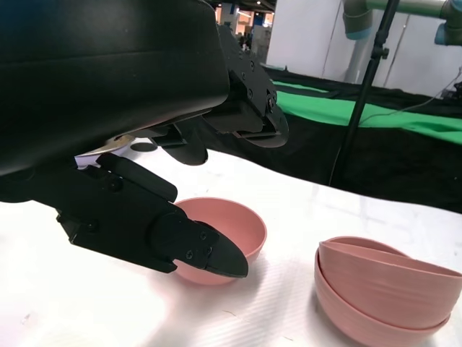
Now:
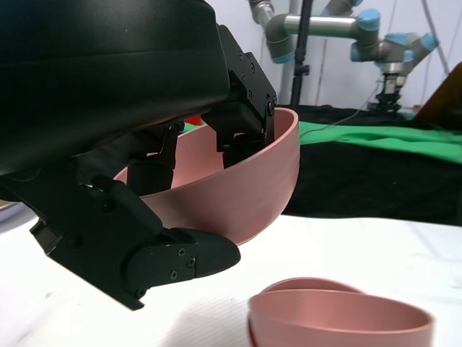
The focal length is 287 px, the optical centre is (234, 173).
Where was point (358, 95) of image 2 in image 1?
[435, 81]
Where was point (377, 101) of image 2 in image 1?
[455, 90]
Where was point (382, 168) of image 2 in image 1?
[445, 161]
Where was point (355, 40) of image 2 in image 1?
[444, 21]
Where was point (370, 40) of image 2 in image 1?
[460, 23]
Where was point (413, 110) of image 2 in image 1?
out of view
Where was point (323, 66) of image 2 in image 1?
[401, 45]
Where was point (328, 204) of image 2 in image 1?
[382, 189]
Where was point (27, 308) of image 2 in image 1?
hidden
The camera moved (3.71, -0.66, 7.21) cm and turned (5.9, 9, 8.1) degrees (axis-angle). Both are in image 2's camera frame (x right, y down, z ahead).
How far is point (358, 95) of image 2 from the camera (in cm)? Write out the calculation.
Same point in image 1: (435, 81)
Lens distortion: small
Corrected for the turn = (435, 81) rotated by (-5.9, -9, -8.1) degrees = (359, 98)
Shift in y = 98 - 95 = 3 px, too small to triangulate
Depth ~ 169.0 cm
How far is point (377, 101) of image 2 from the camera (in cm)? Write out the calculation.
Same point in image 1: (455, 90)
Lens distortion: small
Corrected for the turn = (455, 90) rotated by (-5.9, -9, -8.1) degrees = (376, 104)
Shift in y = 104 - 101 = 3 px, too small to triangulate
Depth ~ 116.9 cm
